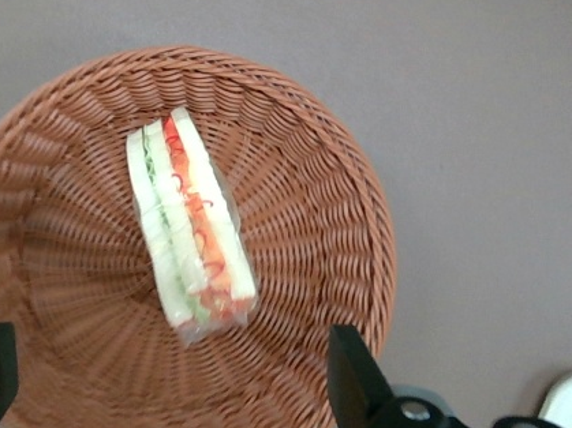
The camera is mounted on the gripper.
Q1. Camera-to-basket at (119, 402) range? Report lengths in mm. Leave out the unit.
A1. 376

Q2. With depth held fixed, what translation aligns the gripper with the basket at (119, 402)? Report lengths in mm. Leave out the unit. Use signs: + is right and down.
A2. (-55, 152)

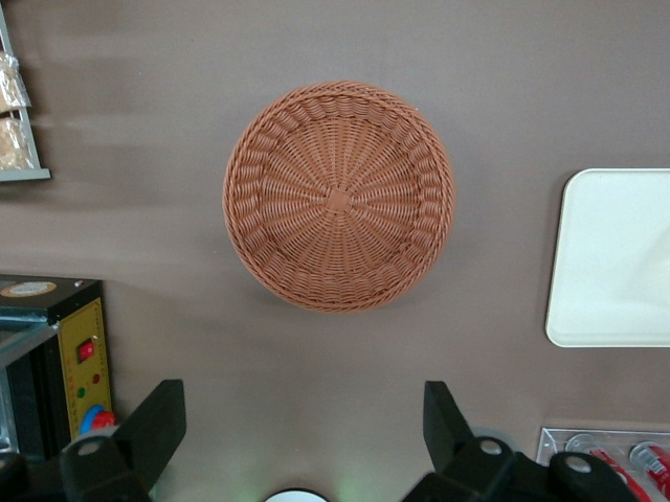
Q3. Camera-to-basket at (338, 187) range? Report lengths in mm. Leave out the unit.
A3. 550

Q4. With depth held fixed, what translation aligns the gripper with the basket at (338, 187)? Report lengths in mm. Leave out the unit. Count right and down as positive.
A4. (15, -80)

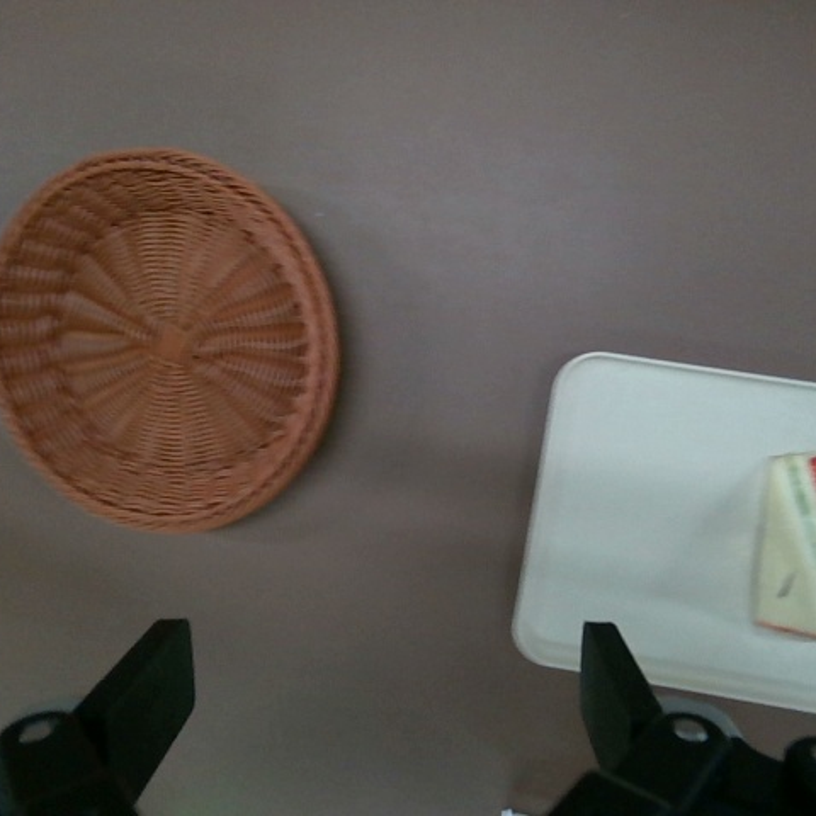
Q5. Camera-to-tray at (643, 536) range? Report lengths in mm. Leave out the unit.
A5. 536

